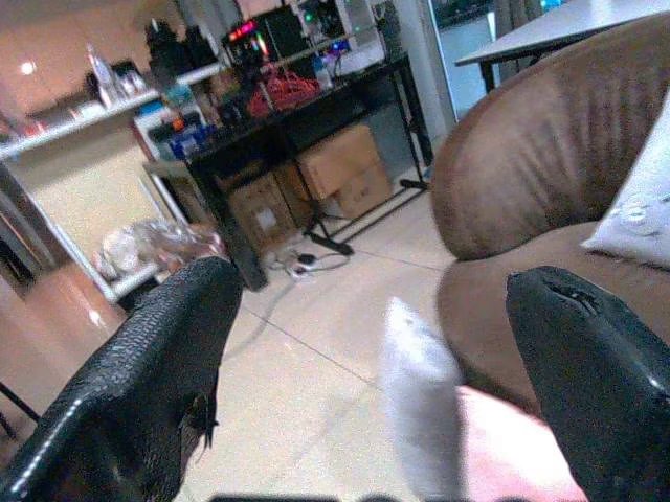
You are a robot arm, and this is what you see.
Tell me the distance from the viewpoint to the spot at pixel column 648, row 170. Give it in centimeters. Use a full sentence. The range from the camera to the spot at pixel column 648, row 170 is 70.3cm.
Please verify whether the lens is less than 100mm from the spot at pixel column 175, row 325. yes
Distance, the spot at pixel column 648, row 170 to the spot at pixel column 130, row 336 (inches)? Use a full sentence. The Euclidean distance from the spot at pixel column 648, row 170 to the spot at pixel column 130, row 336 measures 33.3in.
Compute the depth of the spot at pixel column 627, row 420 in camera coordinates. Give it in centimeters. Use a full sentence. From where the picture was taken, the spot at pixel column 627, row 420 is about 6.4cm away.
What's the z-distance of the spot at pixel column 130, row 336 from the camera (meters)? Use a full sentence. From the lens, the spot at pixel column 130, row 336 is about 0.065m away.
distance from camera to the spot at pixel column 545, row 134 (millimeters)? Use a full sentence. In camera coordinates, the spot at pixel column 545, row 134 has a depth of 920mm.
